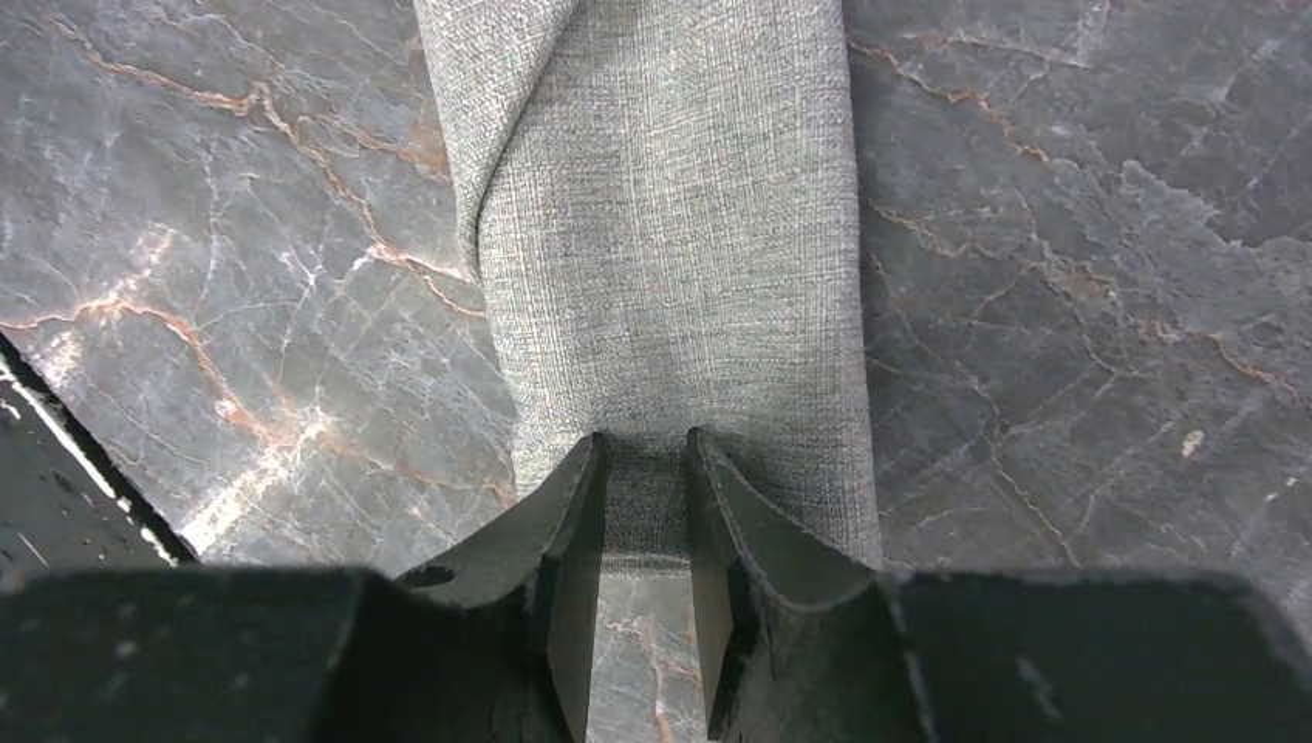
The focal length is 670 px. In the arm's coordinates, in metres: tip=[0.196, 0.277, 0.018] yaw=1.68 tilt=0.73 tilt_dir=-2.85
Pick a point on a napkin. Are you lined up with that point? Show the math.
Napkin: at (683, 232)
Going straight down, the gripper lands at: (649, 442)
Gap right in the picture ≈ 0.007 m
Gap up in the picture ≈ 0.047 m
Picture right, in the arm's axes = (cos(yaw), sin(yaw)) = (cos(1.68), sin(1.68)) = (-0.109, 0.994)
Picture up, in the arm's axes = (-sin(yaw), cos(yaw)) = (-0.994, -0.109)
Move = gap right * picture right + gap up * picture up = 0.007 * (-0.109, 0.994) + 0.047 * (-0.994, -0.109) = (-0.047, 0.002) m
New position = tip + move = (0.196, 0.277) + (-0.047, 0.002) = (0.149, 0.279) m
Distance to move = sqrt((-0.047)^2 + 0.002^2) = 0.047 m
Lined up (within 0.02 m)? 0.047 >= 0.02, so no
